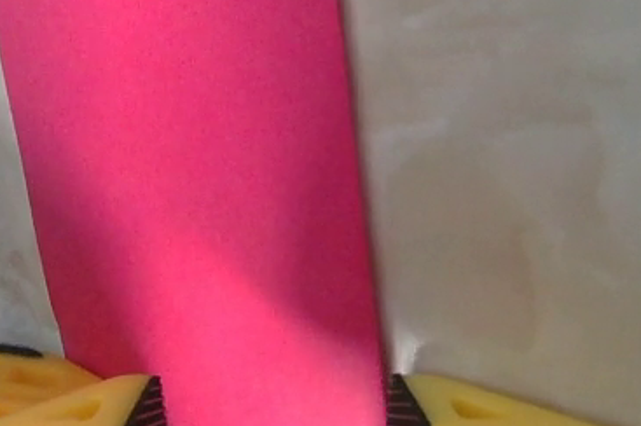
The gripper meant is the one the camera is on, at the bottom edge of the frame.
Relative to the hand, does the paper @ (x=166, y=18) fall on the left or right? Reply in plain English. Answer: In this image, the paper @ (x=166, y=18) sits on the gripper's left.
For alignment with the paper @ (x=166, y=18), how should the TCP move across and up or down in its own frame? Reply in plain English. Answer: To line the gripper up with the paper @ (x=166, y=18) in its own frame, it should move 1.8 cm left and 4.3 cm up.
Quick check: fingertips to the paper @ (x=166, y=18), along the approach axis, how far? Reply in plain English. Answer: The approach depth from the fingertips to the paper @ (x=166, y=18) is about 4.0 cm.
